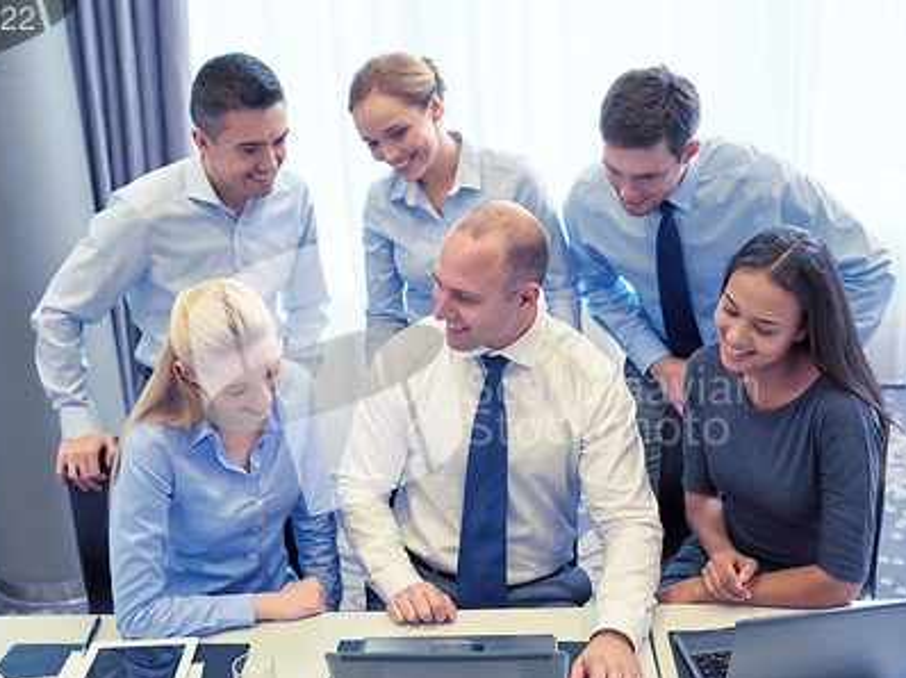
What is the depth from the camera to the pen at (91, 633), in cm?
139.6
